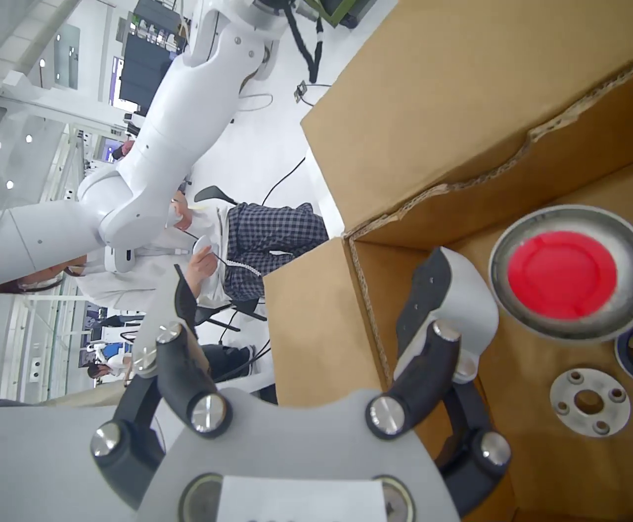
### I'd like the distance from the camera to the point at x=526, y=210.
8.5 in

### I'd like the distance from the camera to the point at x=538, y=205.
8.3 in

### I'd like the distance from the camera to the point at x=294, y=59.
66.5 in

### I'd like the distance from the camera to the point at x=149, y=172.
12.7 in

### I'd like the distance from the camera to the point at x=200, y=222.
33.1 in

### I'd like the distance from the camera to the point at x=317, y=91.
55.9 in

